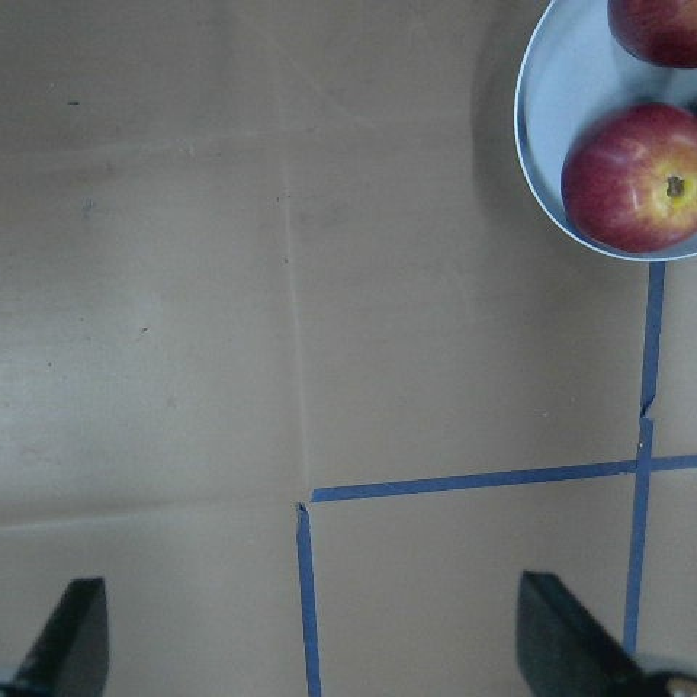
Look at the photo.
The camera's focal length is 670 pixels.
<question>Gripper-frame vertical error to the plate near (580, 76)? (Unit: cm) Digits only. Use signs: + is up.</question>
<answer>19.5</answer>
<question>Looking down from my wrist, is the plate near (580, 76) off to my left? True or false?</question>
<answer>False</answer>
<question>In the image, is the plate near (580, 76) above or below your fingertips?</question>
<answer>Above</answer>
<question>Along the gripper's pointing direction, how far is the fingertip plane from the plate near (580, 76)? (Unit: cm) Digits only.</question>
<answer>24.8</answer>
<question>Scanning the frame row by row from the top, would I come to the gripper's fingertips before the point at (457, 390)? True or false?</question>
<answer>False</answer>
